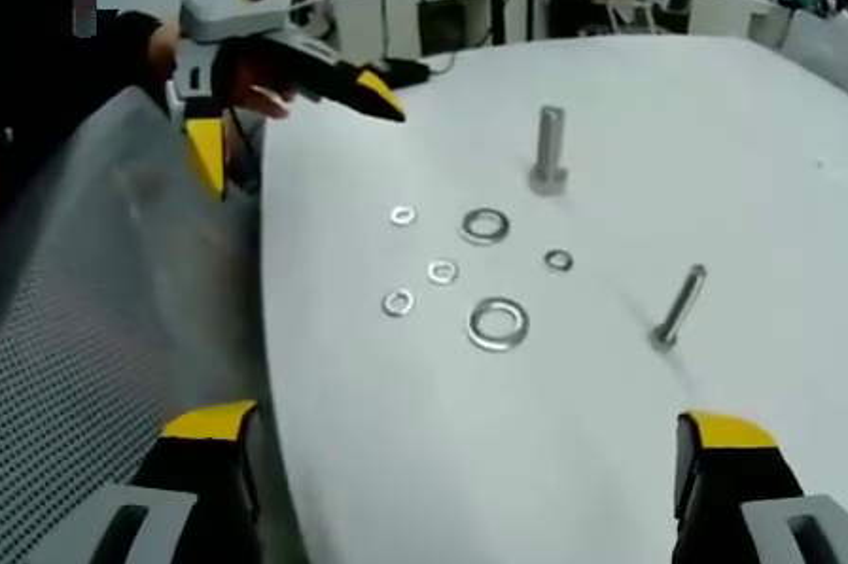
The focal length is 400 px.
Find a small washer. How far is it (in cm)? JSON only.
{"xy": [491, 307], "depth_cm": 23.3}
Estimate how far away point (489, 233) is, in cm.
28.1
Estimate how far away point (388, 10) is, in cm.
192.6
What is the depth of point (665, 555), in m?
0.12
